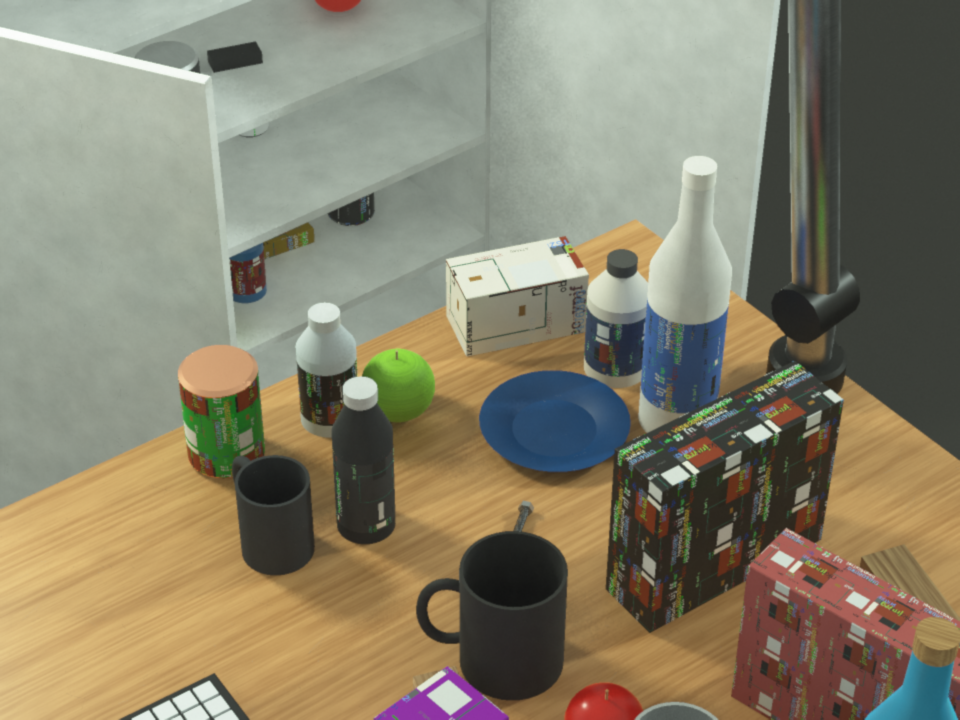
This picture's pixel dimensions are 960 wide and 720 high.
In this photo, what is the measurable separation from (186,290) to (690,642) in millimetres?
720

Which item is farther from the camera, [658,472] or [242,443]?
[242,443]

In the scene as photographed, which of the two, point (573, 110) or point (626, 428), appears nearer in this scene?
point (626, 428)

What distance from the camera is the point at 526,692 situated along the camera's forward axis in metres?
1.694

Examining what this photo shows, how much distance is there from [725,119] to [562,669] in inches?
41.46

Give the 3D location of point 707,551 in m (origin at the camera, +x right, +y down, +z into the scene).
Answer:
(0.197, 0.166, 1.738)

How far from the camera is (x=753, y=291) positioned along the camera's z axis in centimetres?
321.9

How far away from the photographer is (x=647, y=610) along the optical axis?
174.4cm

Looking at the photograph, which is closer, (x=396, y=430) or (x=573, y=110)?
(x=396, y=430)

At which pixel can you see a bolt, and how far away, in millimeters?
(523, 514), 1855 millimeters

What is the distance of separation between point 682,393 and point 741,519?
0.195 meters

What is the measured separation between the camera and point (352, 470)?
1779 millimetres

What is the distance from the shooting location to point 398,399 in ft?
6.307

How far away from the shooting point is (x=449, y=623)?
5.791 feet

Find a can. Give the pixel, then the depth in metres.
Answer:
[221,408], 1.842 metres

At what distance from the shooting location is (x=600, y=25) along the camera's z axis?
103.66 inches

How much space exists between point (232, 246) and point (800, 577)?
4.181ft

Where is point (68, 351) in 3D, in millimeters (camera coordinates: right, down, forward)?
(-471, -10, 2295)

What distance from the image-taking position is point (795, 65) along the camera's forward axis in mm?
1793
